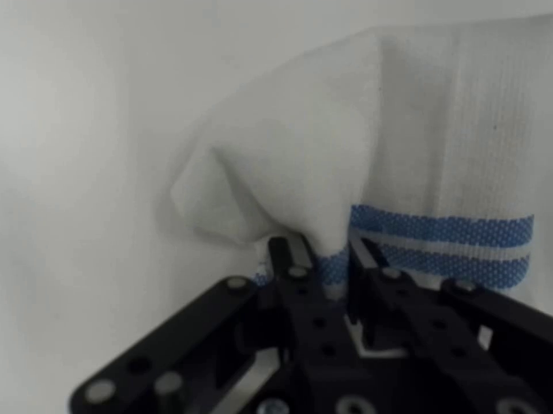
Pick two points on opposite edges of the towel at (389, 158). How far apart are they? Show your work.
Real span ≈ 11.8 cm
Edges: (184, 167), (530, 152)
Apparent span = √((530 - 184)² + (167 - 152)²) = 346 px
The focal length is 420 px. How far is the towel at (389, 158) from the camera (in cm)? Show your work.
Distance = focal length × real span / apparent span = 420 × 11.8 / 346 = 14.3 cm
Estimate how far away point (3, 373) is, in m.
0.216
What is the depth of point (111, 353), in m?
0.205
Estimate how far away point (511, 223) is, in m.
0.141
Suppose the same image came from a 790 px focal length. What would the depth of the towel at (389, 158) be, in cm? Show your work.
Distance = focal length × real span / apparent span = 790 × 11.8 / 346 = 26.9 cm
